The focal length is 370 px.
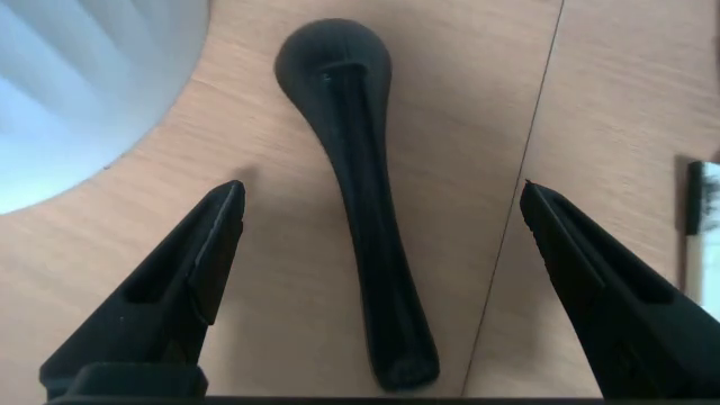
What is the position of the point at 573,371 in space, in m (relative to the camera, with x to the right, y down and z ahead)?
(0.074, 0.059, 0.126)

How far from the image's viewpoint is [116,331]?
0.226 feet

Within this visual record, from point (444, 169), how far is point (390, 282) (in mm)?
56

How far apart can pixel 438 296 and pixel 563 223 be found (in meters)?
0.051

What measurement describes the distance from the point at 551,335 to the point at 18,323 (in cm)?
18.4

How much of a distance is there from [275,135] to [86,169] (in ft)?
0.248

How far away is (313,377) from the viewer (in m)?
0.122

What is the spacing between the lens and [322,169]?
0.150 meters

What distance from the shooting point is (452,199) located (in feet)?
0.483

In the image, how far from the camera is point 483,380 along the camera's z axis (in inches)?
4.88

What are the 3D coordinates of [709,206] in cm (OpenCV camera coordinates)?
(13.1, 0.2, 13.5)

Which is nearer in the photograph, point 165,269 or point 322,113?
point 165,269

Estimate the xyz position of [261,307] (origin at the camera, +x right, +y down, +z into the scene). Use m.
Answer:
(-0.034, 0.037, 0.129)

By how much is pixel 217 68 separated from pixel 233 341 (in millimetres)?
116

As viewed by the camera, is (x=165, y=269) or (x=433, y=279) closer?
(x=165, y=269)

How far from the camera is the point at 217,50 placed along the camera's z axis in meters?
0.167

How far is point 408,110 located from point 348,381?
0.364 ft

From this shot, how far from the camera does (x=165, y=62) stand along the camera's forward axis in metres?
0.153

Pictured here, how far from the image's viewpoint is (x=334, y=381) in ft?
0.399

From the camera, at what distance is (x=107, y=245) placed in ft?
0.440
